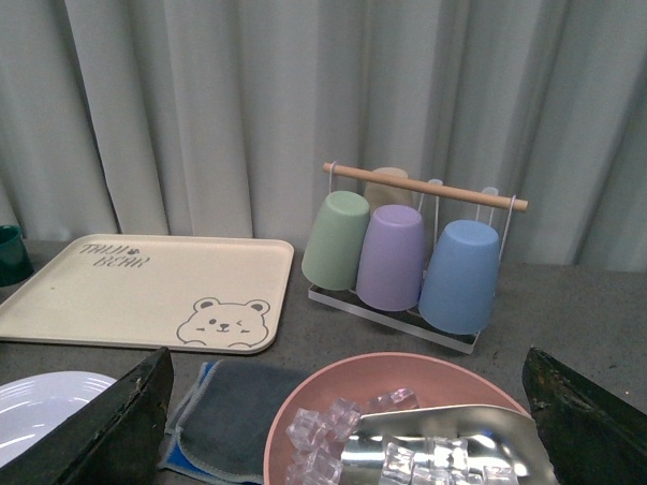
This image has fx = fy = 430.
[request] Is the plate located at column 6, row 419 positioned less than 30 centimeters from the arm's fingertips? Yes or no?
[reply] No.
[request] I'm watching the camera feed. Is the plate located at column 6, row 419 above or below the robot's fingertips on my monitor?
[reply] Below.
